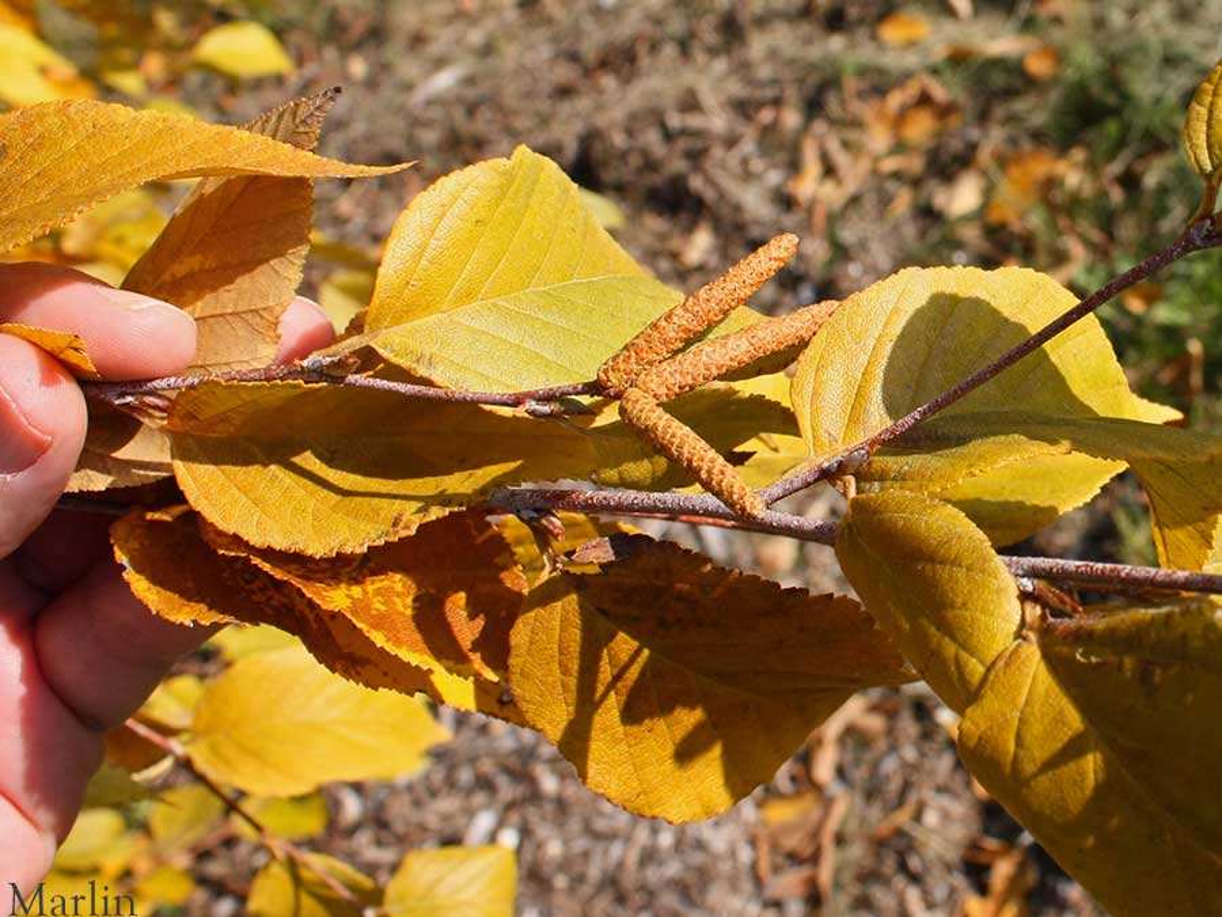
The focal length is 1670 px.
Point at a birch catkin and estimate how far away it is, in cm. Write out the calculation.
Location: (731, 352)
Edge pixels: (641, 390), (839, 303)
Size in pixels = √((839 − 641)² + (390 − 303)²) = 216 px
True size ≈ 3.1 cm
Depth = focal length × true size / size in pixels = 1670 × 3.1 / 216 = 24.0 cm
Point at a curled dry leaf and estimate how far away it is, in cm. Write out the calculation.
Location: (279, 605)
Edge pixels: (112, 535), (519, 719)
Size in pixels = √((519 − 112)² + (719 − 535)²) = 447 px
True size ≈ 7.2 cm
Depth = focal length × true size / size in pixels = 1670 × 7.2 / 447 = 26.9 cm
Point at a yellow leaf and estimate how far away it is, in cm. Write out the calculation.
Location: (349, 461)
Edge pixels: (174, 465), (594, 461)
Size in pixels = √((594 − 174)² + (465 − 461)²) = 420 px
True size ≈ 6.4 cm
Depth = focal length × true size / size in pixels = 1670 × 6.4 / 420 = 25.4 cm
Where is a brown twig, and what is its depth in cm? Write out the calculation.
Location: (342, 379)
Edge pixels: (82, 383), (595, 391)
Size in pixels = √((595 − 82)² + (391 − 383)²) = 513 px
True size ≈ 7.9 cm
Depth = focal length × true size / size in pixels = 1670 × 7.9 / 513 = 25.7 cm
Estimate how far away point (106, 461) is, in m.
0.277
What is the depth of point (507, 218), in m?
0.278
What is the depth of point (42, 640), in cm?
35.5
